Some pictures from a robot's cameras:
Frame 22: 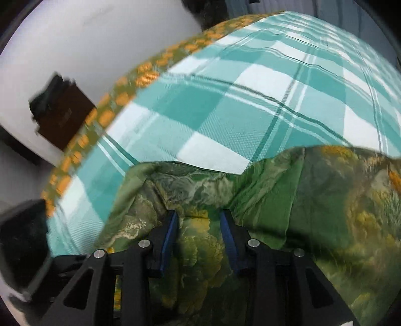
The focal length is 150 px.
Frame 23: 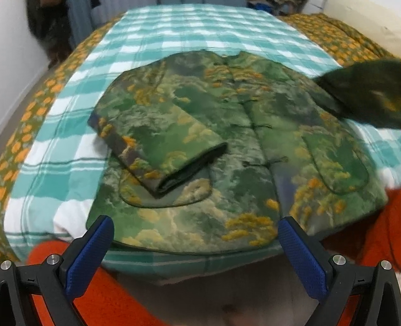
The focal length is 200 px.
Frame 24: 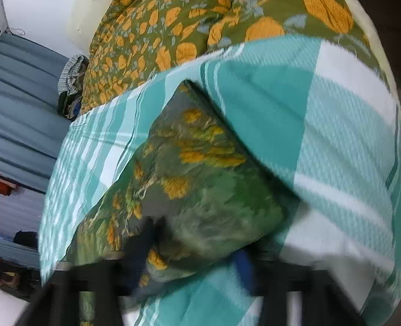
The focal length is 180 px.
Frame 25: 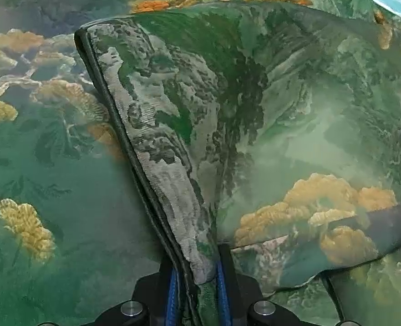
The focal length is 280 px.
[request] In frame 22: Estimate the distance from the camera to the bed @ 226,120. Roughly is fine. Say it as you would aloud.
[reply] Twenty centimetres.
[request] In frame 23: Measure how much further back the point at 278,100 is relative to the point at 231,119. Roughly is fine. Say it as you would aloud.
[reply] Six centimetres.
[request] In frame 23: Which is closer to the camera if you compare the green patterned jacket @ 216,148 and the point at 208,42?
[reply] The green patterned jacket @ 216,148.
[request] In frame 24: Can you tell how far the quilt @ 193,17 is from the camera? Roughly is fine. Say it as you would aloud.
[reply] Twenty-five centimetres.
